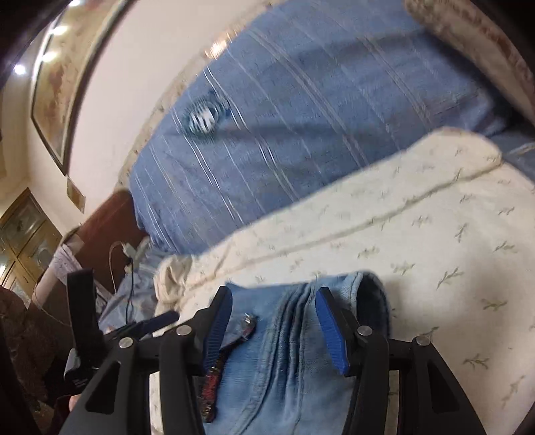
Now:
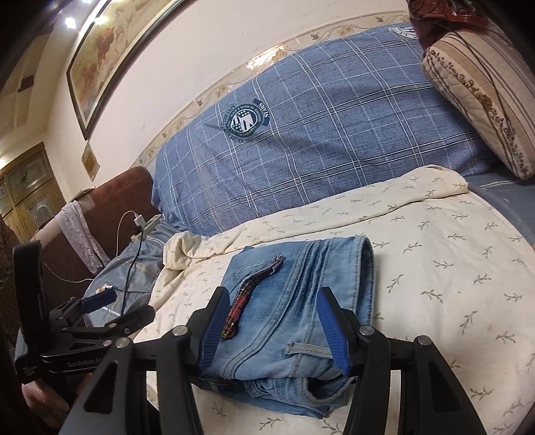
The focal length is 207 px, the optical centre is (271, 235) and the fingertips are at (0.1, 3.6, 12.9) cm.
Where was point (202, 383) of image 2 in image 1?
out of view
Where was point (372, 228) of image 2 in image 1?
[387, 237]
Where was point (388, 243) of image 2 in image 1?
[414, 266]
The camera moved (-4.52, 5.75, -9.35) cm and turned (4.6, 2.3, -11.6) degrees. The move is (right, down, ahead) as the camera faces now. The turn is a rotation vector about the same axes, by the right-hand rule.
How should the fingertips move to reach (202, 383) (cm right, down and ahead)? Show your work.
Match in image 1: out of view, so can't triangulate
Depth: about 20.5 cm
Right of the camera: about -8.9 cm
Down from the camera: about 19.2 cm
From the fingertips = (right, down, depth) - fingertips = (-8.9, 19.2, 20.5) - (0.1, 3.6, 12.9) = (-9.0, 15.6, 7.6) cm
Would closing now pinch that exact spot? no
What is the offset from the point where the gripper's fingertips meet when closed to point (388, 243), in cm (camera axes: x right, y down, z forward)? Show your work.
Match in image 1: (414, 266)
Lens distortion: too large to triangulate
Depth: about 25.8 cm
Right of the camera: about 16.6 cm
Down from the camera: about 1.2 cm
From the fingertips = (right, down, depth) - fingertips = (16.6, 1.2, 25.8) - (0.1, 3.6, 12.9) = (16.5, -2.4, 12.9) cm
Would closing now pinch that exact spot? no
